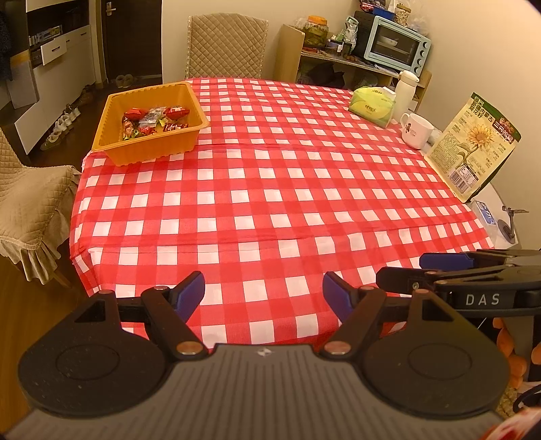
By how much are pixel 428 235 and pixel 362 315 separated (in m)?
0.445

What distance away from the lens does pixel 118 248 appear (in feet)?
1.021

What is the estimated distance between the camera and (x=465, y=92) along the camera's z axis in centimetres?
95.9

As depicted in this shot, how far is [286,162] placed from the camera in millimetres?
491

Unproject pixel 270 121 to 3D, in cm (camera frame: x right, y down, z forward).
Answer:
(1.5, -23.2, 60.1)

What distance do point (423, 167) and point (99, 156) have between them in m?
0.796

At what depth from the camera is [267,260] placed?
341 millimetres

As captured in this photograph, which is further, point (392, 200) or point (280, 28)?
point (280, 28)

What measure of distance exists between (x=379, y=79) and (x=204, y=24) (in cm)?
107.0

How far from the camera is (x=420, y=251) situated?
39.0 cm

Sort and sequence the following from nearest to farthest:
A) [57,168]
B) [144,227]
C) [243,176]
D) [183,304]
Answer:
1. [183,304]
2. [144,227]
3. [243,176]
4. [57,168]

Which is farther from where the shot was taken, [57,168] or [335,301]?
[57,168]

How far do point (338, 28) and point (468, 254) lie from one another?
1.679 meters

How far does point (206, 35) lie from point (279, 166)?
1103 mm

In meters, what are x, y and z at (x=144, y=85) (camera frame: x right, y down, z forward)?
(-1.417, -1.522, 2.470)

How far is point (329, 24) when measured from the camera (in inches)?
49.11

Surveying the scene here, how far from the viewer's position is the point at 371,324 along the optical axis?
0.070 meters

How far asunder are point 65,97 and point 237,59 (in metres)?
1.974

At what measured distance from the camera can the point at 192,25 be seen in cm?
101.6

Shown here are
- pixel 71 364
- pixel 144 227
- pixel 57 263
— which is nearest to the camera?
pixel 71 364

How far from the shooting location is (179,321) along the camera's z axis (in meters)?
0.073

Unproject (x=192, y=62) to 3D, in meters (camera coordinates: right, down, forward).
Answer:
(-0.398, -0.832, 1.168)

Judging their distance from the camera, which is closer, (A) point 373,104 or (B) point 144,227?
(B) point 144,227
